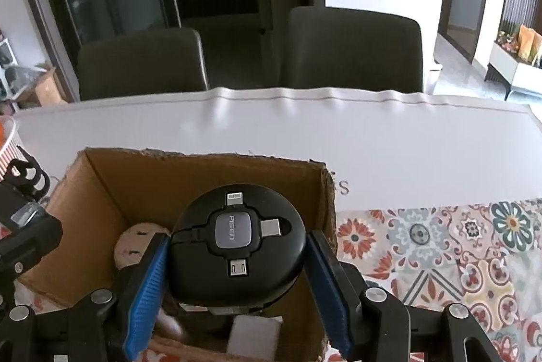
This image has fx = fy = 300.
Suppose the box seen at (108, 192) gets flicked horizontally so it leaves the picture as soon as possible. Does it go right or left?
left
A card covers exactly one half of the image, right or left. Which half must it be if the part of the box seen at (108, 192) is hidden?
left
